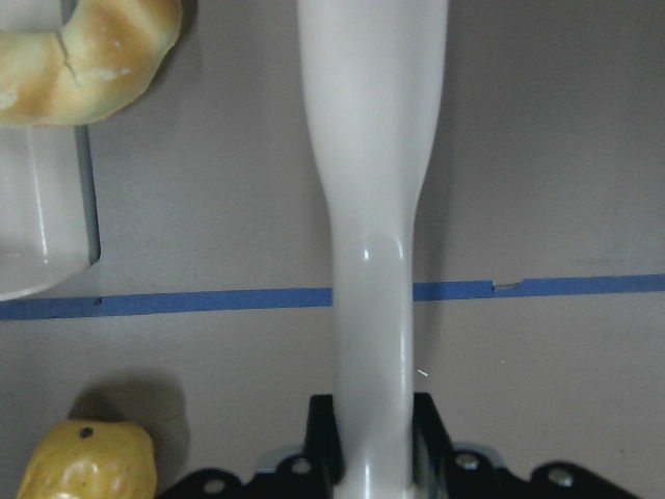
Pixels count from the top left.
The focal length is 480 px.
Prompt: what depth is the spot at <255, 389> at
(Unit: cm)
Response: 24.5 cm, roughly.

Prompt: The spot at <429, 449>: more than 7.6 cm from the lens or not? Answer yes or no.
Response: Yes

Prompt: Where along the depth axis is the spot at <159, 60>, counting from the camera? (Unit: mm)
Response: Maybe 189 mm.

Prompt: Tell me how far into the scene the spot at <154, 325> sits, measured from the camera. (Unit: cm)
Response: Looks like 22.8 cm.

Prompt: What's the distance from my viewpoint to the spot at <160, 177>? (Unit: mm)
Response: About 211 mm from the camera.

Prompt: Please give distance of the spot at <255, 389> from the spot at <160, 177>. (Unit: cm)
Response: It comes to 11.4 cm.

